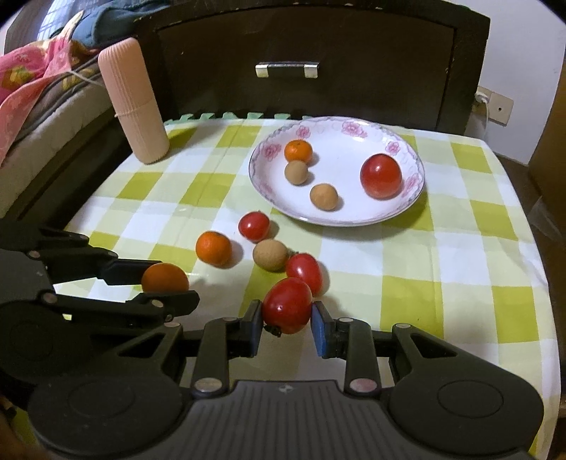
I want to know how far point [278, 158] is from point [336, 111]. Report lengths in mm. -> I'd say 150 mm.
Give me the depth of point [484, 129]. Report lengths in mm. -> 587 mm from the camera.
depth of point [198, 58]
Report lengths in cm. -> About 33.6 cm.
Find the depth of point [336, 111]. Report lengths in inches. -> 14.3 in or so.
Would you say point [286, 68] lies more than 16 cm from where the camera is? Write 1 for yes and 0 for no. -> 1
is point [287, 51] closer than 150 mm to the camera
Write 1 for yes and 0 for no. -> 0
